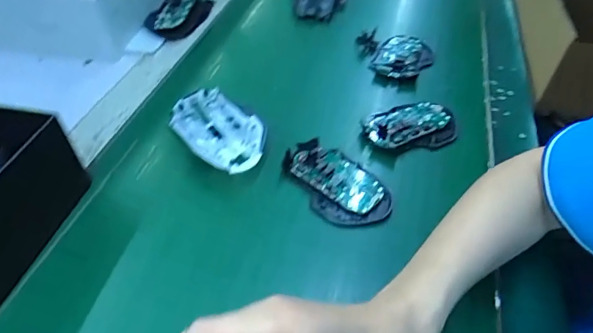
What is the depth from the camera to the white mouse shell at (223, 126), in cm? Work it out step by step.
Edge pixels: (176, 102), (260, 160)
Physical span across the view ≈ 10.7 cm
Apparent span = √((260 - 176)² + (160 - 102)²) = 102 px
Focal length ≈ 430 px
Depth = focal length × physical span / apparent span = 430 × 10.7 / 102 = 45.1 cm
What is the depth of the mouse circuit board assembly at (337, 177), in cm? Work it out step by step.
Edge pixels: (288, 149), (380, 222)
Physical span across the view ≈ 11.6 cm
Apparent span = √((380 - 288)² + (222 - 149)²) = 117 px
Depth = focal length × physical span / apparent span = 430 × 11.6 / 117 = 42.6 cm
